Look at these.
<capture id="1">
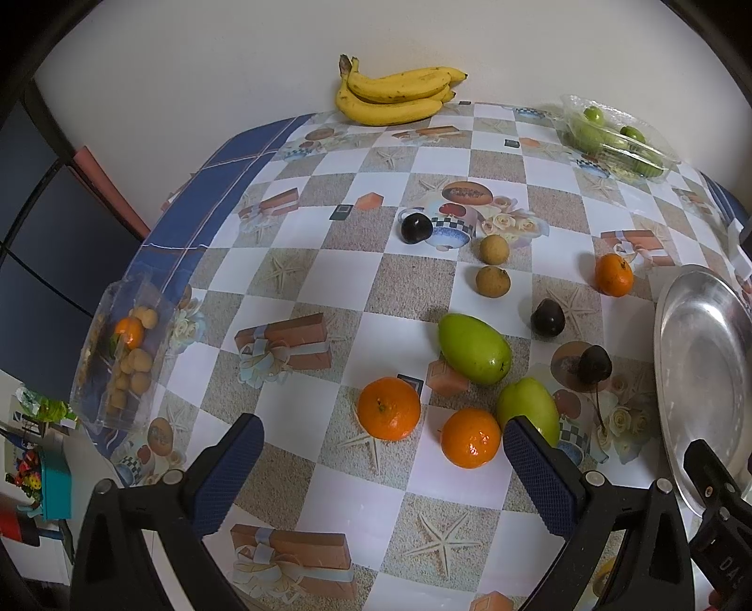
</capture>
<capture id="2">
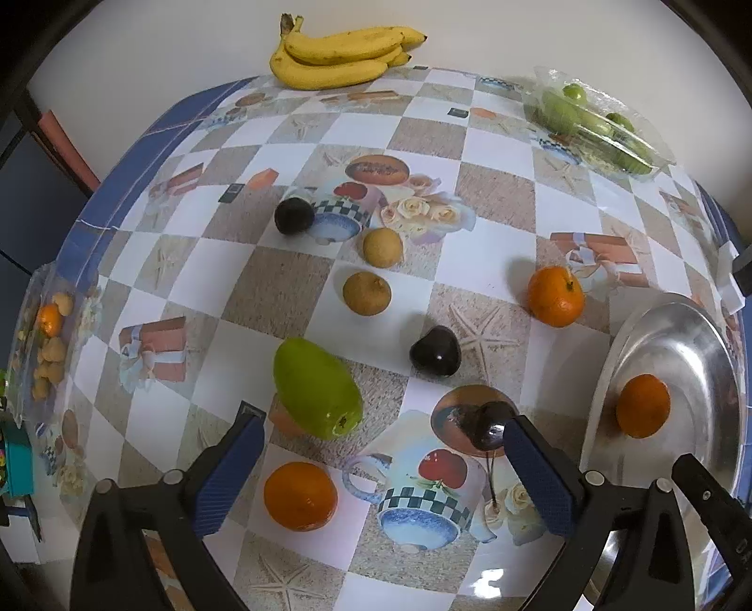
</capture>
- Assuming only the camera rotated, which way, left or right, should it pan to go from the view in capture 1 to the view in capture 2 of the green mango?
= right
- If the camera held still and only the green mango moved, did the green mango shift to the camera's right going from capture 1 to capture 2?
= no
